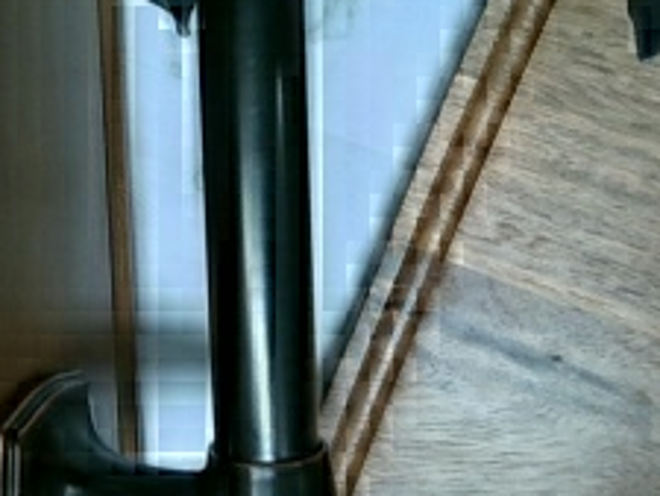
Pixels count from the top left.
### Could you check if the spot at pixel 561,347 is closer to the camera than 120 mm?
No

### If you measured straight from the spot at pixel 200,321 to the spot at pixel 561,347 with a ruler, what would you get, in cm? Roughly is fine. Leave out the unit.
10

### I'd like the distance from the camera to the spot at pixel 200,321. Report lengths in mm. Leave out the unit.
256

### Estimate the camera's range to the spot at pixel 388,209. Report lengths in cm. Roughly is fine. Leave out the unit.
24

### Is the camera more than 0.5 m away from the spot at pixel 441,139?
No

